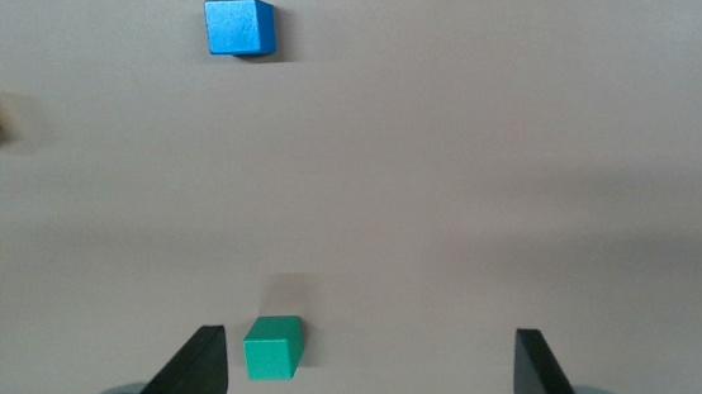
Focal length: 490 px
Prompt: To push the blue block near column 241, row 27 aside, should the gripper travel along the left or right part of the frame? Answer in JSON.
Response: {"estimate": "left"}

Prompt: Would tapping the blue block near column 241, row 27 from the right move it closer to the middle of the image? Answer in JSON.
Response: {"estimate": "no"}

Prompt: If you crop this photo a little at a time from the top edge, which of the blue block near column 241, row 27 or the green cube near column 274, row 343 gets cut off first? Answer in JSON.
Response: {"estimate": "the blue block"}

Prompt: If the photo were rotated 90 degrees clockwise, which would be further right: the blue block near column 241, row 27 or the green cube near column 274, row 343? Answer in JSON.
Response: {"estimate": "the blue block"}

